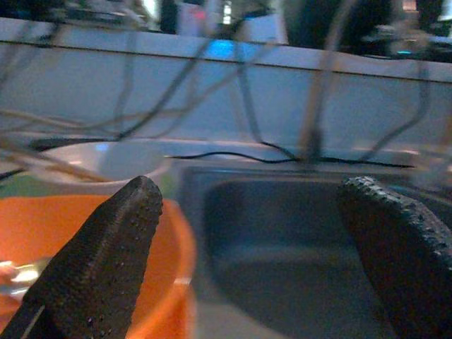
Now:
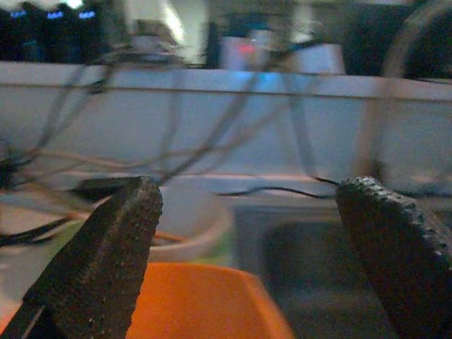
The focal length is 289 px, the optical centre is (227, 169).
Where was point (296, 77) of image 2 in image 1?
[245, 45]
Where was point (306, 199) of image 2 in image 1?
[254, 163]
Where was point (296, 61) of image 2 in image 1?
[245, 30]
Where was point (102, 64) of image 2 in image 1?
[51, 21]
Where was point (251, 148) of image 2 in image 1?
[203, 113]
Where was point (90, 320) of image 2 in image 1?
on the gripper
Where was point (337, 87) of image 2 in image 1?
[283, 57]
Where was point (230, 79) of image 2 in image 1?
[182, 44]
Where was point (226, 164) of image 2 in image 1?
[179, 128]
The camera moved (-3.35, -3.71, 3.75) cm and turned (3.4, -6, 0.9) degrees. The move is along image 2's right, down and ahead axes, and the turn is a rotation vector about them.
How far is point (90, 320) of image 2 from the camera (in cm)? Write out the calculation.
Same point in image 1: it moves with the camera, so can't triangulate
Estimated depth: about 5.8 cm
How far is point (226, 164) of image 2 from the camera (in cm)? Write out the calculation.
Same point in image 1: (179, 128)
Lens distortion: small
Corrected for the turn = (179, 128) rotated by (-3.4, 6, -0.9) degrees = (209, 146)
Shift in y = 146 - 164 = -18 px
Pixels from centre = 146 - 169 = -23 px
Depth = (focal length * move down - pixels from centre * move ahead) / shift = (289 * (-3.71) - (-23) * 3.75) / (-18) = (-1072.19 - (-86.25)) / (-18) = -985.94 / (-18) = 54.8 cm
